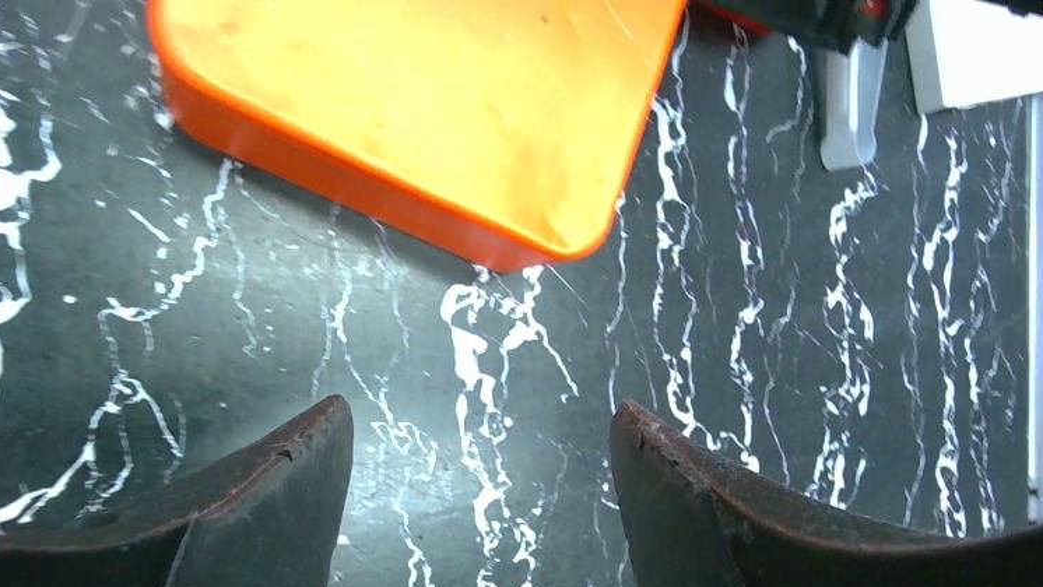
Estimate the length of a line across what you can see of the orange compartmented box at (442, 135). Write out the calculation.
Physical span ≈ 18.5 cm
Opposite edges: (189, 135), (639, 135)
Span in pixels = 639 − 189 = 450 px
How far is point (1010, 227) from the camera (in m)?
0.51
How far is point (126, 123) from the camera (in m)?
0.24
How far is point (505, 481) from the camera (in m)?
0.31
